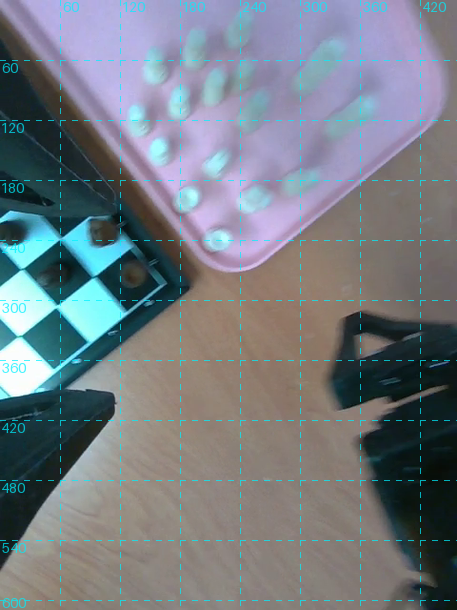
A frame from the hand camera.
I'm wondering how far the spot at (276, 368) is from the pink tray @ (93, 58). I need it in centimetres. 25.1 centimeters.
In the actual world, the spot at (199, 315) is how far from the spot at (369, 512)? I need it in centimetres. 24.4 centimeters.
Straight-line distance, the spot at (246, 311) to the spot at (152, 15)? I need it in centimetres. 20.8 centimeters.
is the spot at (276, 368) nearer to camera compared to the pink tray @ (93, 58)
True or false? False.
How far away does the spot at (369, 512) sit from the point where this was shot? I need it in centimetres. 33.7 centimeters.
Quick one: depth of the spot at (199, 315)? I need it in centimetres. 27.9 centimeters.
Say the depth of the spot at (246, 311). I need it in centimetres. 28.5 centimeters.
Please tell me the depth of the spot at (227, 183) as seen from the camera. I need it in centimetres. 26.4 centimeters.
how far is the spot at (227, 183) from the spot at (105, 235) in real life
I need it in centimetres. 9.8 centimeters.
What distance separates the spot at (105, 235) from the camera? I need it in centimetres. 21.3 centimeters.
